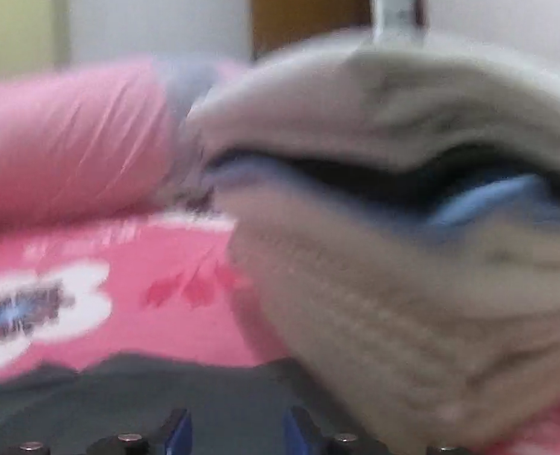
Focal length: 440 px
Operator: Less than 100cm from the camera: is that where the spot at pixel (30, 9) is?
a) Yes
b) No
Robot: b
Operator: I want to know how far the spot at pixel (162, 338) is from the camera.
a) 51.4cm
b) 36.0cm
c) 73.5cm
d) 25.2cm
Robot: b
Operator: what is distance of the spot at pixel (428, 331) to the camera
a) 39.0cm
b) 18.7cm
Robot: b
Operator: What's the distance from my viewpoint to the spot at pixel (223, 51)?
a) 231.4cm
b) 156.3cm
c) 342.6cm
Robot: a
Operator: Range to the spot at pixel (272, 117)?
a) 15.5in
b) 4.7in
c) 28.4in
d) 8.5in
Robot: d
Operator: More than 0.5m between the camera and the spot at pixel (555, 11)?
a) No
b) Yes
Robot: b
